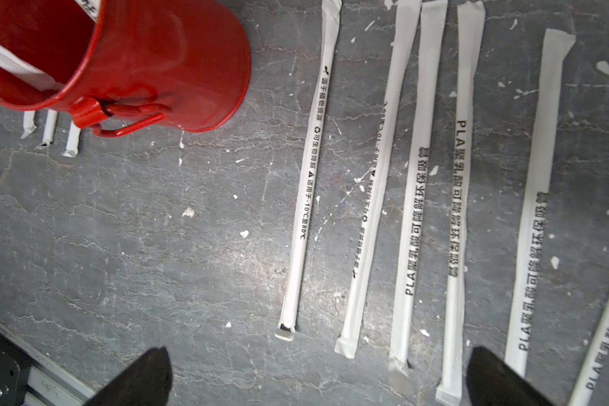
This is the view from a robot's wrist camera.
Please estimate the fingertips' distance from the red can.
Options: 85 mm | 142 mm
142 mm
